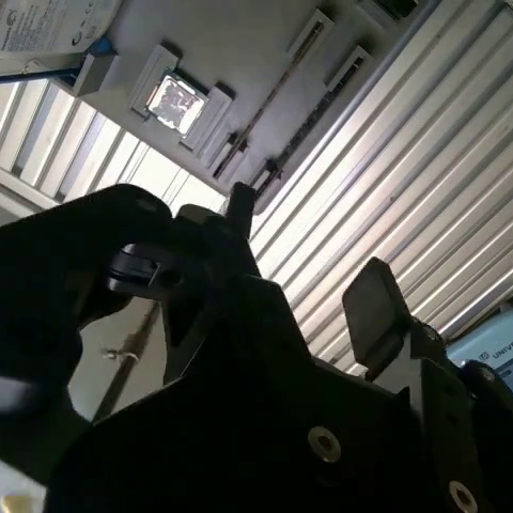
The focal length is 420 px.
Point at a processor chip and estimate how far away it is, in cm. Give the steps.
Location: (176, 104)
Edge pixels: (156, 90), (197, 117)
Span in pixels = √((197 - 156)² + (117 - 90)²) = 49 px
Actual span ≈ 3.5 cm
Depth = focal length · actual span / span in pixels = 420 · 3.5 / 49 = 30.0 cm
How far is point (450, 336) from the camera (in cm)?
43.6
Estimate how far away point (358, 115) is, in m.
0.33
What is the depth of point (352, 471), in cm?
6.6
